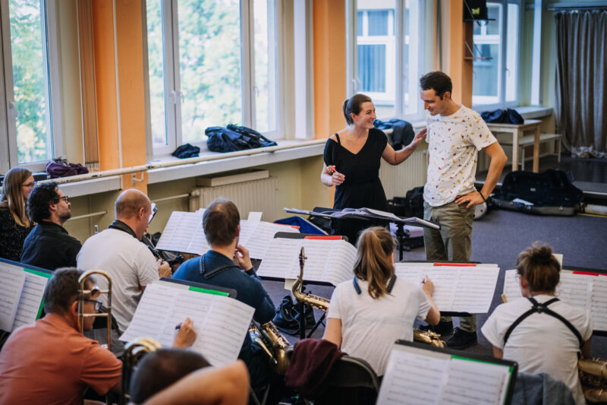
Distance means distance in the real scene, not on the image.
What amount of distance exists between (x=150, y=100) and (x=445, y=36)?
14.7 ft

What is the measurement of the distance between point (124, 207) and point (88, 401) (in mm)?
950

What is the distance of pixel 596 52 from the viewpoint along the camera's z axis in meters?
10.8

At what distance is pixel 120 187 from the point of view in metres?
5.17

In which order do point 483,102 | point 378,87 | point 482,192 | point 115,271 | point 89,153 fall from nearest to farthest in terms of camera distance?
point 115,271 → point 482,192 → point 89,153 → point 378,87 → point 483,102

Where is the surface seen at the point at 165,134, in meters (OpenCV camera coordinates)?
(-1.19, -0.59, 6.07)

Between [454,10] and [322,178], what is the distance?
4997mm

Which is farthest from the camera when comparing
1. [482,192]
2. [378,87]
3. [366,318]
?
[378,87]

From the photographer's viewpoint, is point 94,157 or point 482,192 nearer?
point 482,192

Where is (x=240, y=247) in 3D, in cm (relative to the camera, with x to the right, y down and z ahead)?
(-29, 21, 326)

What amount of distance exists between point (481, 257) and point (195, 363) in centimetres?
514

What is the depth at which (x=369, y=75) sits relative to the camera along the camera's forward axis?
8555 millimetres

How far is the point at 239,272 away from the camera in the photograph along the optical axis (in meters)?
2.92

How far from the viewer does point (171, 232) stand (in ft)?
13.8

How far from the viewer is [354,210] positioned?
4.08 metres

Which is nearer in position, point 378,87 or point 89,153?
point 89,153

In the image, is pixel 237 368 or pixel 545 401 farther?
pixel 545 401

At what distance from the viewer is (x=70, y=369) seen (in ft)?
7.82

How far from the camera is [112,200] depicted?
17.2 feet

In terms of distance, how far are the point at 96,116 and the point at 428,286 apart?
308 centimetres

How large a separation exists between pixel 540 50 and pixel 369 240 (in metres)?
9.63

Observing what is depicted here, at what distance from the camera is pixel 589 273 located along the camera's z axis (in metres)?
3.00

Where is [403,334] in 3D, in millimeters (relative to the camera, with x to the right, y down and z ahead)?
(376, 497, 2639)
